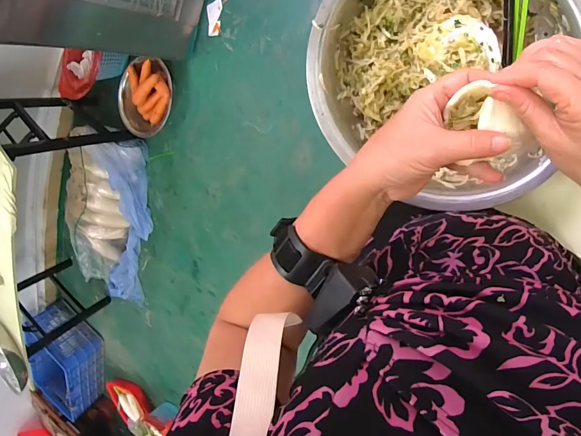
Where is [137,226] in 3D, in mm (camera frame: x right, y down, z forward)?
(-673, 54, 1616)

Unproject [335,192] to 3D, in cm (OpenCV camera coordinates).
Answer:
(3.3, -1.8, 28.3)

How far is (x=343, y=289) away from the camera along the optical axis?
28.1 centimetres

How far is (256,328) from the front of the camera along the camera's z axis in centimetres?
27.5

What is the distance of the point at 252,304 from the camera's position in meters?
0.341

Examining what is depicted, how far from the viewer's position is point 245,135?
1371 mm

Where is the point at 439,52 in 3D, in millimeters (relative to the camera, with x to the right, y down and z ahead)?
(161, -188, 393)

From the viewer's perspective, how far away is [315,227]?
0.299 m

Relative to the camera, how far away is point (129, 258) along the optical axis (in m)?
1.696

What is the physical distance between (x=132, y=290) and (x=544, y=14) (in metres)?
1.877

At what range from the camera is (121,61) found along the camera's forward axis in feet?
4.796

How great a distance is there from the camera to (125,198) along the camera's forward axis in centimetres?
152.5

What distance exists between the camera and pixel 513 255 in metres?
0.306

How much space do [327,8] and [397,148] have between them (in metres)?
0.238
